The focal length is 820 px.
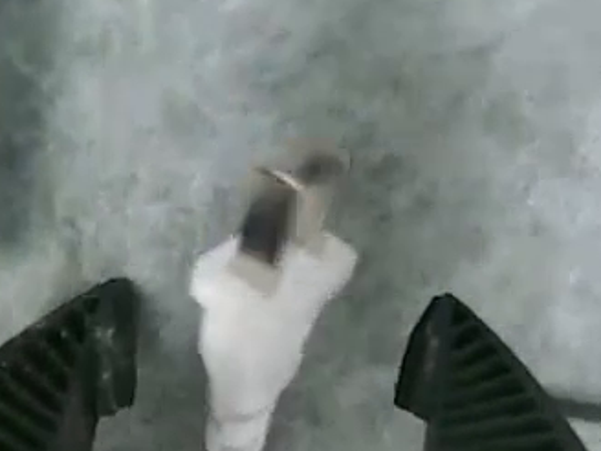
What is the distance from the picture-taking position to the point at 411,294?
0.14 m

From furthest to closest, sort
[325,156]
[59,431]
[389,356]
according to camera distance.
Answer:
[389,356] → [325,156] → [59,431]

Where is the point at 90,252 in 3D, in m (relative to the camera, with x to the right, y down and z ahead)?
(-0.029, 0.004, 0.114)

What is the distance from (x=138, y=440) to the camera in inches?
5.13

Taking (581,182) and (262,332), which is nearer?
(262,332)

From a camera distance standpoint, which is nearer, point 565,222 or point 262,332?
point 262,332

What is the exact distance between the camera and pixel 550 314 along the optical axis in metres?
0.15

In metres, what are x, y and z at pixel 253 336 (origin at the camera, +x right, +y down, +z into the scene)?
(-0.006, 0.015, 0.111)

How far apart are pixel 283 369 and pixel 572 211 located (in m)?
0.06

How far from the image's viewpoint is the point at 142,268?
11.8 cm

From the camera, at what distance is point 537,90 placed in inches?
4.99

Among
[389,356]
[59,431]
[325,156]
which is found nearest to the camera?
[59,431]

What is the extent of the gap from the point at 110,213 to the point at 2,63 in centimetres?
2.5

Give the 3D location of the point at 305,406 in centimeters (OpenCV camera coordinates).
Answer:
(0.1, 2.9, 13.8)

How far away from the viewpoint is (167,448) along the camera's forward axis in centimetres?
13.3

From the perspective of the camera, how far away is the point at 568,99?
0.13 m

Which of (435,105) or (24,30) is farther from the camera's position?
(435,105)

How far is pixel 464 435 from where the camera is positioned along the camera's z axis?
0.328 ft

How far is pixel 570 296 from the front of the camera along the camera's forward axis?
5.74 inches

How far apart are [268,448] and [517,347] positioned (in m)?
0.04

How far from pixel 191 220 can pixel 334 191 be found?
0.85 inches
